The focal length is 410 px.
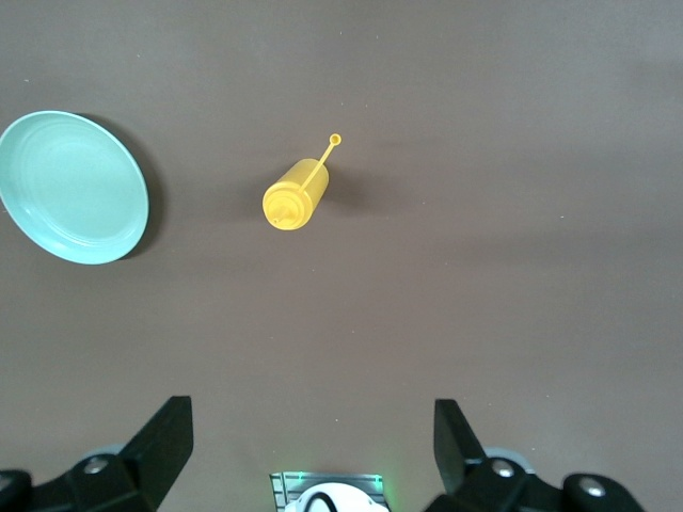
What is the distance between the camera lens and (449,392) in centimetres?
62.5

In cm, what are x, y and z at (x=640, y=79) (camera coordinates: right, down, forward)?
(32.4, -19.5, 44.7)

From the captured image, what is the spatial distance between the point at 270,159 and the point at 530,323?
414 mm

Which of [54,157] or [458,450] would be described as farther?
[54,157]

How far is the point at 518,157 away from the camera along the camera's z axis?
487 mm

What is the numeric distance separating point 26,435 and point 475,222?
84.9cm

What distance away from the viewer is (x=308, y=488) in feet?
2.39

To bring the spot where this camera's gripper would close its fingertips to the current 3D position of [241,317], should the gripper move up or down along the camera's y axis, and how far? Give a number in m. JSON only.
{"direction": "down", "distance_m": 0.028}

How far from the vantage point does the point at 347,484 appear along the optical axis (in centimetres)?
71.5

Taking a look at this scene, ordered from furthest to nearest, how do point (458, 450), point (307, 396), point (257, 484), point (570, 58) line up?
point (257, 484), point (307, 396), point (570, 58), point (458, 450)

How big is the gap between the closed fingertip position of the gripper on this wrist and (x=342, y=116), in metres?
0.39

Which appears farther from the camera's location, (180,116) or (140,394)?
(140,394)

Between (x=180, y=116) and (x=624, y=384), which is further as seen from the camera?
(x=624, y=384)

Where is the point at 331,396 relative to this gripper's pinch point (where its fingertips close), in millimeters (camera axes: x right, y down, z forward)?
(-10, 157, 482)

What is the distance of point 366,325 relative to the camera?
23.30 inches

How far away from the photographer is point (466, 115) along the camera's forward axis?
1.556ft

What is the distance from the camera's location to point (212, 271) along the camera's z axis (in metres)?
0.58

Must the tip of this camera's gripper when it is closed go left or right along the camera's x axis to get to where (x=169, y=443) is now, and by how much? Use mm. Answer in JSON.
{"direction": "left", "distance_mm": 45}

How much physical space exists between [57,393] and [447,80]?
2.540 ft

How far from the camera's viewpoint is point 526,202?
505 millimetres

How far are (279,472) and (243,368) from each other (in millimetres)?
223

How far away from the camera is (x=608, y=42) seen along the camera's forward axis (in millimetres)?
436

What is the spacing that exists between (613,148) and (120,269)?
661 millimetres

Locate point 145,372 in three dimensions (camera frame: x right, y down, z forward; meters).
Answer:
(-0.319, 0.185, 0.659)

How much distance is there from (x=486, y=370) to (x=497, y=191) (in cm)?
26.8

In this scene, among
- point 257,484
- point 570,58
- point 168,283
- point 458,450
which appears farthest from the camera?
point 257,484

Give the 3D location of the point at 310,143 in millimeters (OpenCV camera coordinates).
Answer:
(-42, -139, 501)
